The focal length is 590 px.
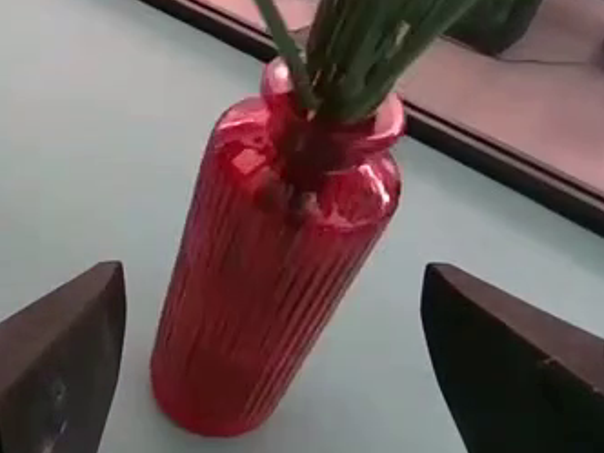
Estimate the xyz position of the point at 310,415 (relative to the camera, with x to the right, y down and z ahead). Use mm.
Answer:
(2, 70, 224)

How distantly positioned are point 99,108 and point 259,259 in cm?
22.6

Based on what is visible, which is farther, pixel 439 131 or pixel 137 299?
pixel 439 131

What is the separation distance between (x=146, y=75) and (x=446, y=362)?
0.308 m

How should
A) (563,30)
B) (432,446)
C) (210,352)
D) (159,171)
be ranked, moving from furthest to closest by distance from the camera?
1. (563,30)
2. (159,171)
3. (432,446)
4. (210,352)

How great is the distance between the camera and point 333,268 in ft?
0.470

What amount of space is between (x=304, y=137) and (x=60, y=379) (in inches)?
2.73

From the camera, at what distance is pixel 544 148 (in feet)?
6.840

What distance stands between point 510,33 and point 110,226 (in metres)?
2.515

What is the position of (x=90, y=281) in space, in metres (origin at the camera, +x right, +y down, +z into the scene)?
(-0.034, 0.009, 0.091)

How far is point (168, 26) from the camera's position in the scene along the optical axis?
0.401m

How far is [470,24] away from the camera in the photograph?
246.6 centimetres

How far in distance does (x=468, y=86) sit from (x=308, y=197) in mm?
2287

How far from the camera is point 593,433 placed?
6.9cm

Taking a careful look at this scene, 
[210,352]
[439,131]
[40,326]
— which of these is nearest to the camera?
[40,326]

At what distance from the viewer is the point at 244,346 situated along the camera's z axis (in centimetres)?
16.3

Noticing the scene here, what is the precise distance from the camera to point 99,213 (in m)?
0.268

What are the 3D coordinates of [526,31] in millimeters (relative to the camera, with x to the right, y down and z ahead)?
(998, -879, 2734)

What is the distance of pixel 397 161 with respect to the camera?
352 mm

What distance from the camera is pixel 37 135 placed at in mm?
295

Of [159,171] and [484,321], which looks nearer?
[484,321]

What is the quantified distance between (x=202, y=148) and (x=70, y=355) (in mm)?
256

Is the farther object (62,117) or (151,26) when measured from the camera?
(151,26)
